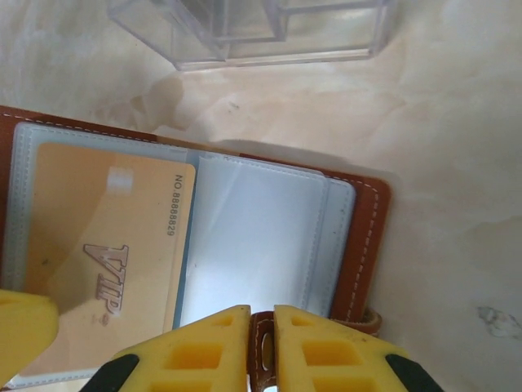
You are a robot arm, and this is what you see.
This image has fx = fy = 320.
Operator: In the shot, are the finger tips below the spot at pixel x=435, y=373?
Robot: no
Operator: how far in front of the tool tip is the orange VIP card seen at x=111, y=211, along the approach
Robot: 1.3 in
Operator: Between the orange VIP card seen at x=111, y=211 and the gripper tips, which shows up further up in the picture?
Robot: the orange VIP card seen at x=111, y=211
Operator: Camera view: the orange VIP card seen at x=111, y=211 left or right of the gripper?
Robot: left
